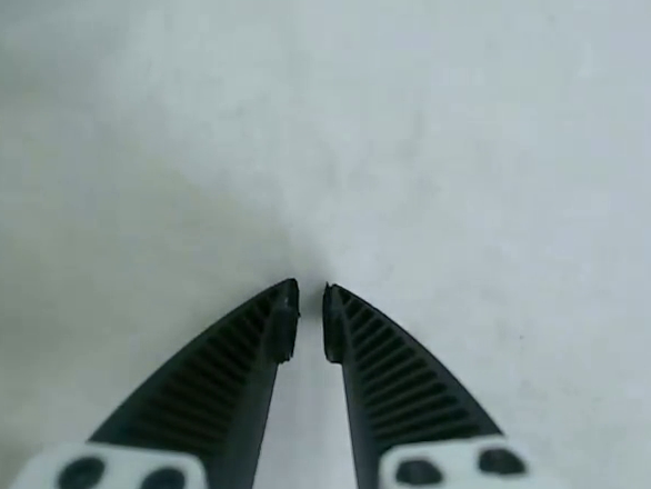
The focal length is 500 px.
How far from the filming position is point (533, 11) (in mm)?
143

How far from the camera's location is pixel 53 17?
128mm

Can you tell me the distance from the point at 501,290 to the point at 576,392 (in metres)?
0.050

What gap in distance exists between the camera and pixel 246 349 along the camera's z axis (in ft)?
0.357

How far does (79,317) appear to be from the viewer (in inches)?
5.82

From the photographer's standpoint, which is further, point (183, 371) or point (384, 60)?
point (384, 60)

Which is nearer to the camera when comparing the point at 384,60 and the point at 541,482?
the point at 541,482

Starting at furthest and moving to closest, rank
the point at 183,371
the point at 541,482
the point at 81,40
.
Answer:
the point at 81,40 → the point at 183,371 → the point at 541,482

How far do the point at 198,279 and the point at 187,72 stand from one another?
2.29 inches

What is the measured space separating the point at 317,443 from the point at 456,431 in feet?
0.301

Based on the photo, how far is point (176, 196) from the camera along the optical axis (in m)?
0.143

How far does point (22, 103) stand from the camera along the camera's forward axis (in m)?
0.134

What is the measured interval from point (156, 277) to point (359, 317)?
65 mm

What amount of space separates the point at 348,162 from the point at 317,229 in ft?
0.072

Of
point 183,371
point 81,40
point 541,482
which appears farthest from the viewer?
point 81,40

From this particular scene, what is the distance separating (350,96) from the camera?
0.470 ft

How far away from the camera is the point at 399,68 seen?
143 millimetres

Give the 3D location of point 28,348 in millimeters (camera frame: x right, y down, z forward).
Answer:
(-86, 30, 148)

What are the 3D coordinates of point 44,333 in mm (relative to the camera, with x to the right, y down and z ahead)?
(-81, 26, 148)

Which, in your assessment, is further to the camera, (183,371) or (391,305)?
(391,305)

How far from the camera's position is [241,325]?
117 mm

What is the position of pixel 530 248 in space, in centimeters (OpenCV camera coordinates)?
(6.7, 0.1, 16.2)

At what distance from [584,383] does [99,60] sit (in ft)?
0.607
